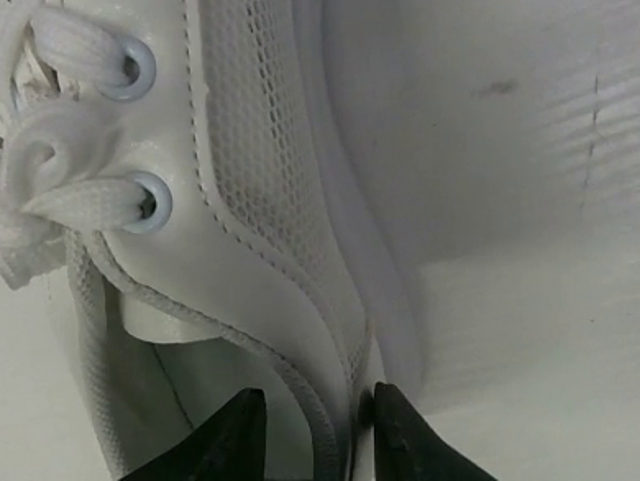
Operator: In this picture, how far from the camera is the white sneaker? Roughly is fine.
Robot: 0.10 m.
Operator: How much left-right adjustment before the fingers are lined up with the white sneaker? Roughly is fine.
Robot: For the white sneaker: 0.03 m left.
